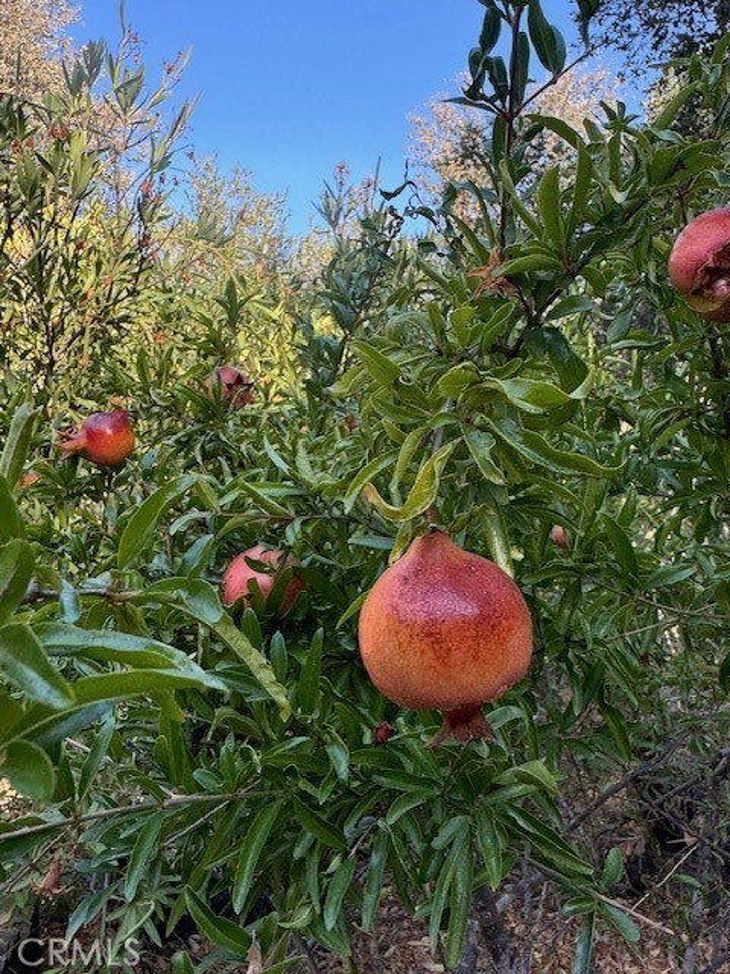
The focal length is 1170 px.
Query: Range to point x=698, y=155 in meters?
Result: 0.619
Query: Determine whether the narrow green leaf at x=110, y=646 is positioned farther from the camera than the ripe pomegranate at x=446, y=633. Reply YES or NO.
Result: NO.
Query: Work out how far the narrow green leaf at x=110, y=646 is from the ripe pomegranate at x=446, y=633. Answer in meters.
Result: 0.162
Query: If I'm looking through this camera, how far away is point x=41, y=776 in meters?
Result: 0.433
